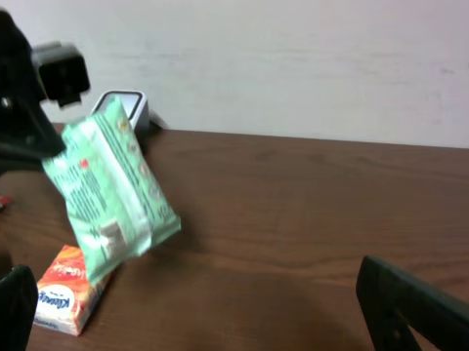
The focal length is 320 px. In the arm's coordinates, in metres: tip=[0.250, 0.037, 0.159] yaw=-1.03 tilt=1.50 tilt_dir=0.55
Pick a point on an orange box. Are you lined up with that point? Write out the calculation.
Orange box: pixel (69, 297)
Where the gripper would land if it went straight down: below the picture
Offset right in the picture ~ -0.104 m
Offset up in the picture ~ 0.112 m
Picture right, in the arm's axes = (cos(yaw), sin(yaw)) = (cos(-1.03), sin(-1.03)) = (0.515, -0.857)
Picture up, in the arm's axes = (-sin(yaw), cos(yaw)) = (0.857, 0.515)
Move = offset right * picture right + offset up * picture up = -0.104 * (0.515, -0.857) + 0.112 * (0.857, 0.515) = (0.042, 0.147) m
Goal = tip + move = (0.250, 0.037) + (0.042, 0.147) = (0.292, 0.184) m
Distance to move = sqrt(0.042**2 + 0.147**2) = 0.153 m
Lined up (within 0.02 m)? 0.153 >= 0.02, so no
